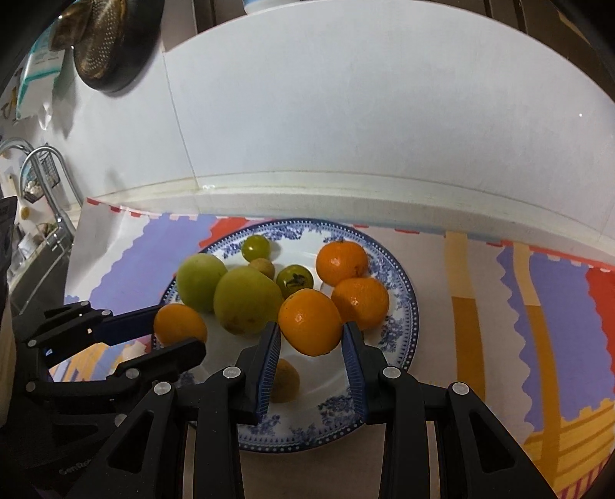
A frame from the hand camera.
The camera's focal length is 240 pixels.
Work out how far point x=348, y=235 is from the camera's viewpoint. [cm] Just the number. 22.8
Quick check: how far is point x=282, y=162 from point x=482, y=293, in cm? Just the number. 24.0
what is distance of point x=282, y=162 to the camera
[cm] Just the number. 23.7
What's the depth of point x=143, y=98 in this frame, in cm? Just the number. 19.8
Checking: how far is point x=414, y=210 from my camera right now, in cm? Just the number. 21.5
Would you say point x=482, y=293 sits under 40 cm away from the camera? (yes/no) Yes
